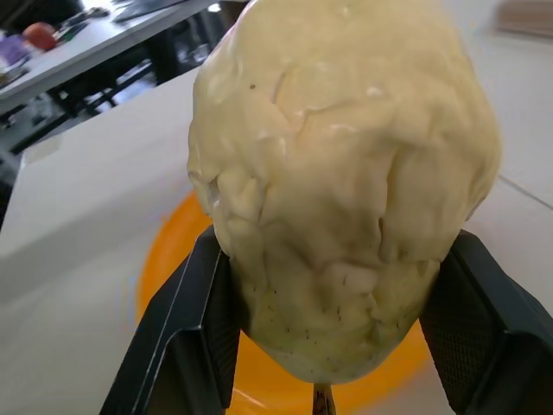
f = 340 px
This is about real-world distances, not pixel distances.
1. Length of the straight line joining the point at (388, 245) and the point at (295, 365)? Reply in plain English.
About 1.4 inches apart.
2. What depth does the camera see the point at (237, 131) at? Reply in plain English.
Maybe 2.4 inches.
3. what is distance of the point at (295, 365) to the camera
Reply in plain English.
It's about 3.0 inches away.
4. Check: the point at (463, 109) nearer than 5 inches to camera? (Y/N)
Y.
5. How far is the point at (435, 15) from where the picture was taken? Reply in plain English.
2.5 inches, roughly.
6. distance camera the point at (392, 36)
Reply in plain English.
Maybe 2.4 inches.
7. please estimate depth for the point at (200, 284)
Reply in plain English.
2.5 inches or so.
8. Any idea how far the point at (435, 15) is from the point at (237, 131)? Reply in plain English.
It's about 1.7 inches.
